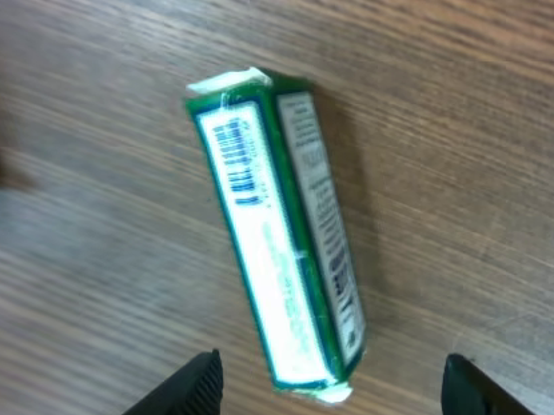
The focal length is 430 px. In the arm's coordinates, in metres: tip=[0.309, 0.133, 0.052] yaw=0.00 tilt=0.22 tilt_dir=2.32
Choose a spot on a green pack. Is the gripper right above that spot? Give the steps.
Green pack: at (250, 107)
Where the gripper would land: (352, 288)
Gap right in the image ≈ -0.026 m
Gap up in the image ≈ 0.055 m
Image right, in the arm's axes = (cos(yaw), sin(yaw)) = (cos(0.00), sin(0.00)) = (1.000, 0.000)
Image up, in the arm's axes = (-sin(yaw), cos(yaw)) = (0.000, 1.000)
Move = gap right × image right + gap up × image up = -0.026 × (1.000, 0.000) + 0.055 × (0.000, 1.000) = (-0.026, 0.055) m
Target = tip + move = (0.309, 0.133) + (-0.026, 0.055) = (0.283, 0.188) m
Distance to move = √((-0.026)² + 0.055²) = 0.061 m
Lined up (within 0.02 m)? 0.061 ≥ 0.02, so no
